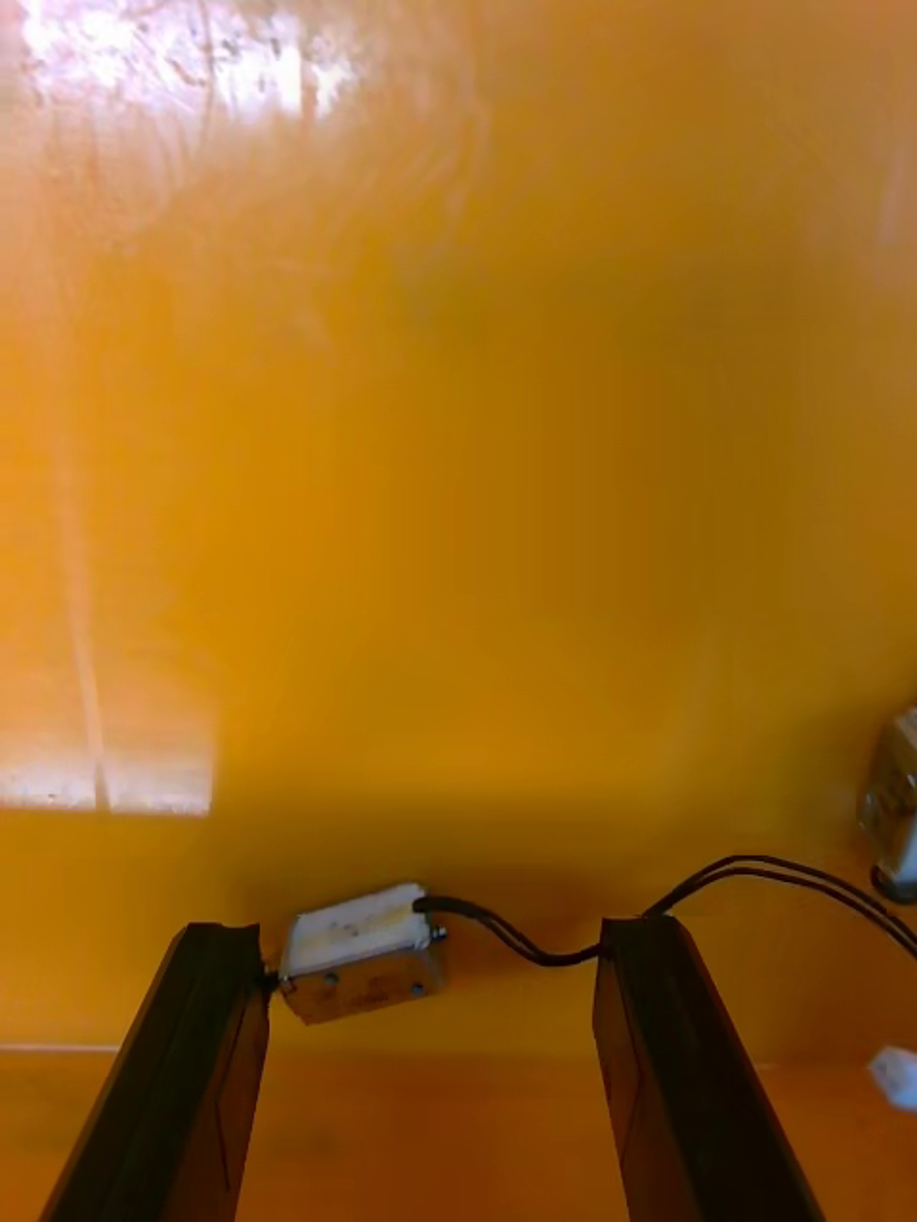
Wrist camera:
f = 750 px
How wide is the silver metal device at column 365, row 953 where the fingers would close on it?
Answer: 1.6 cm
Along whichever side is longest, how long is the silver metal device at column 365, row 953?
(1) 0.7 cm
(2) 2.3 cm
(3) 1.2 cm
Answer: 2
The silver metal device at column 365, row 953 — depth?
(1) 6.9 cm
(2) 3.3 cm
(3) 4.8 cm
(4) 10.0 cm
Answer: 4
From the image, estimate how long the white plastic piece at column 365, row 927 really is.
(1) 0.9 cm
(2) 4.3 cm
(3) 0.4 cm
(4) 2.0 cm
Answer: 4
